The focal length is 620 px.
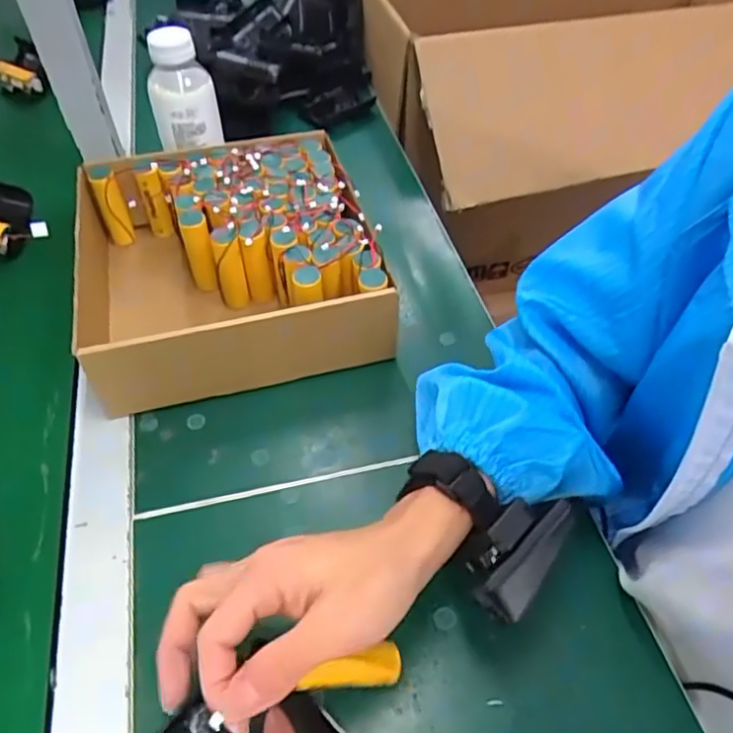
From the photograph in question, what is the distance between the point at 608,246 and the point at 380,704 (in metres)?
0.288

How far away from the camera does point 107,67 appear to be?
1.168 meters

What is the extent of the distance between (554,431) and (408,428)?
0.134 m

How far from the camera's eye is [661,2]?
102.5cm

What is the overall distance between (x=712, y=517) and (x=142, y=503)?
33.9 centimetres

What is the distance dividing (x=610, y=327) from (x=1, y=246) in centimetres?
54.3

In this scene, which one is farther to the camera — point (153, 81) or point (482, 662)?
point (153, 81)

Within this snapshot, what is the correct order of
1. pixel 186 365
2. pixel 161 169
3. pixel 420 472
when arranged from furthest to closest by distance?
1. pixel 161 169
2. pixel 186 365
3. pixel 420 472

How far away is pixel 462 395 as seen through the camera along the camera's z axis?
0.367 m

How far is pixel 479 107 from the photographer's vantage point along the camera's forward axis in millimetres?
648

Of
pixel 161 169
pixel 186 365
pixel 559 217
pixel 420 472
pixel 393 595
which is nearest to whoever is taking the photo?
pixel 393 595

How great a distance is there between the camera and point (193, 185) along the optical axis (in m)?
0.537

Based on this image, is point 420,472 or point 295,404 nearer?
point 420,472

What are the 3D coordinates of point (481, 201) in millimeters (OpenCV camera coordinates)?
(121, -175, 657)

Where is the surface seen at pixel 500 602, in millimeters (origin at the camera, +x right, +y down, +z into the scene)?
(67, 118, 313)

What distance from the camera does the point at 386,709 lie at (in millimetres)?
344

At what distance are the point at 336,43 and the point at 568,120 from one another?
324 millimetres

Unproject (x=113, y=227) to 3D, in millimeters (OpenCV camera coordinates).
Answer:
(-235, -129, 577)

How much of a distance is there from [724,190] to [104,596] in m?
0.404

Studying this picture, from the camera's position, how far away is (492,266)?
929 millimetres

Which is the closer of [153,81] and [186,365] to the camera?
[186,365]

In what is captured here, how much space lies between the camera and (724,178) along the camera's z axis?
284 mm

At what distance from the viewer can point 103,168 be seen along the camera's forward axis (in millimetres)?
552
